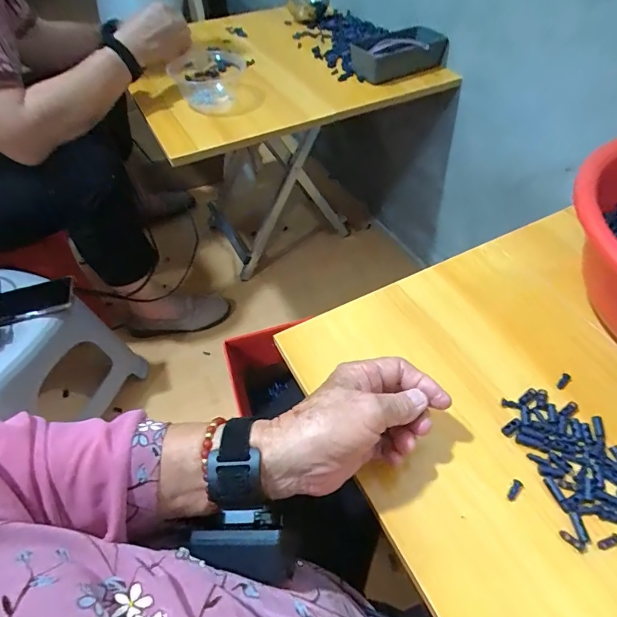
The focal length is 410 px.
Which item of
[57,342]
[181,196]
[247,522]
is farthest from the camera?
[181,196]

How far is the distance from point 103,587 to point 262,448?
11.2 centimetres

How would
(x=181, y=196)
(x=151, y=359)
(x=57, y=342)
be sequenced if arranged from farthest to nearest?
1. (x=181, y=196)
2. (x=151, y=359)
3. (x=57, y=342)

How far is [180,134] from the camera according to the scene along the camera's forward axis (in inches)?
33.28

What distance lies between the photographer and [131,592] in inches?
8.76

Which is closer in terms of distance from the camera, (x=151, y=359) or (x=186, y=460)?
(x=186, y=460)

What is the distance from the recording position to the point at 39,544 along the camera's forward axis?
222mm

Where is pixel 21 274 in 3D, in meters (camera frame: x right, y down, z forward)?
(-0.553, -0.065, 0.788)

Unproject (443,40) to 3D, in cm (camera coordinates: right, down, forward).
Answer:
(26.4, -52.2, 79.8)

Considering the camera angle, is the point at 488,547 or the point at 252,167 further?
the point at 252,167

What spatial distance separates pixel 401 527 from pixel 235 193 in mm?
1218

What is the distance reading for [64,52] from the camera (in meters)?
0.928

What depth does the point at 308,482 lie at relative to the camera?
27.9 centimetres

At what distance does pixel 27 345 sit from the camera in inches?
27.32

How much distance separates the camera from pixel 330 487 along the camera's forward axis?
0.968 ft

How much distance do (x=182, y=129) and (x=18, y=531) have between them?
780 mm

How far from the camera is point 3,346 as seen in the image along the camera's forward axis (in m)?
0.668

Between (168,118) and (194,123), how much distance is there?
52 mm

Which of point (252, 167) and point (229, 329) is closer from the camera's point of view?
point (229, 329)

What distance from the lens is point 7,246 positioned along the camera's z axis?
2.594ft

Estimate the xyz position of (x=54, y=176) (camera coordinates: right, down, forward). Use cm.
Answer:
(-44.0, -22.8, 70.8)

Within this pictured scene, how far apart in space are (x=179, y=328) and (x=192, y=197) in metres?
0.623

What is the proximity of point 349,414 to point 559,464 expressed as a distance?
19.9 centimetres
